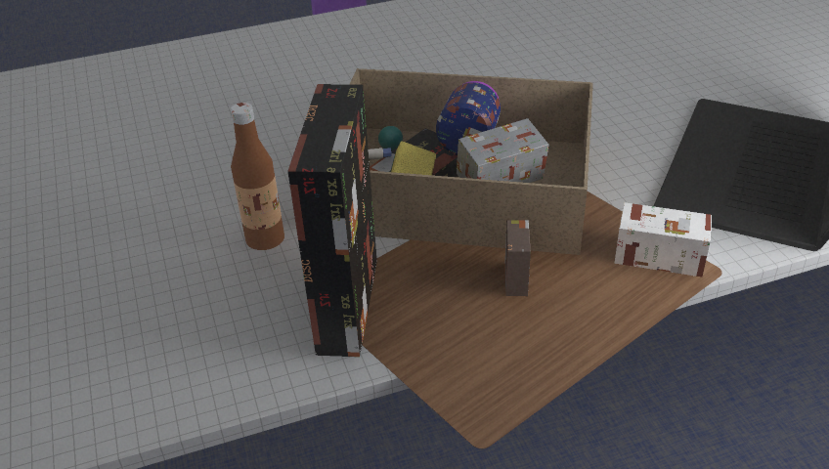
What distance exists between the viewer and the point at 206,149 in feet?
5.13

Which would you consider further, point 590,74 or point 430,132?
point 590,74

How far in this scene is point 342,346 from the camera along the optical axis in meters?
1.16

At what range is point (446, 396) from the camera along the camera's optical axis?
1.11 metres

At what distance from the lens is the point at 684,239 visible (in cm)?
123.3

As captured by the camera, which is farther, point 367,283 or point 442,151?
point 442,151

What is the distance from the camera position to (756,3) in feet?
6.37

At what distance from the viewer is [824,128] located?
153.0 centimetres

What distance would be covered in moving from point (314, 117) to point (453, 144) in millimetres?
361

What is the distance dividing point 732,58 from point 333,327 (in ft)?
3.50

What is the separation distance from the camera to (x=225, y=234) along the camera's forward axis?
54.24 inches

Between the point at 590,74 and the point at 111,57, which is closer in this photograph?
the point at 590,74

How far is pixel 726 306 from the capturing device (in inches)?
85.74

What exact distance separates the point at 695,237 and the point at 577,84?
0.37 metres

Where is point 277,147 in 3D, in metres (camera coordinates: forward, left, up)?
(1.565, 0.242, 0.154)

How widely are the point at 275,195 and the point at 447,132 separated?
11.15 inches

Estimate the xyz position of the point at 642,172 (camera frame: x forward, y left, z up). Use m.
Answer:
(1.468, -0.377, 0.103)
